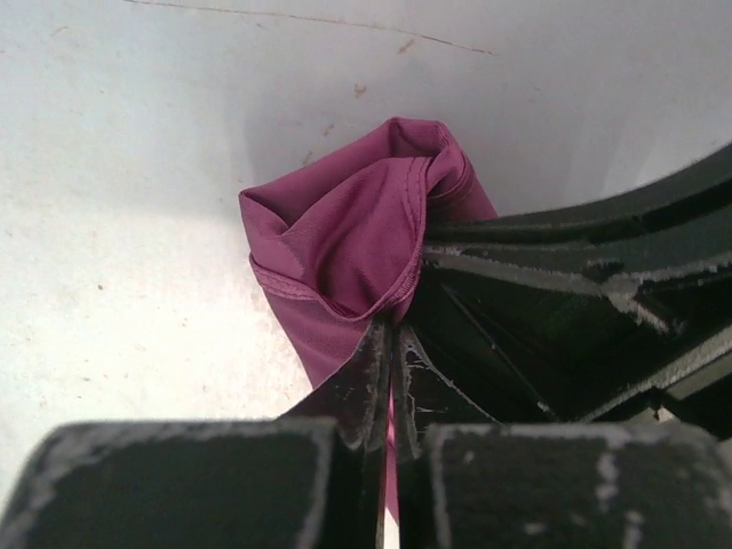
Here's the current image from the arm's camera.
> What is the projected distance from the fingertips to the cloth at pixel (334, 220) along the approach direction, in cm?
~2.4 cm.
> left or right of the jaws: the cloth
Left.
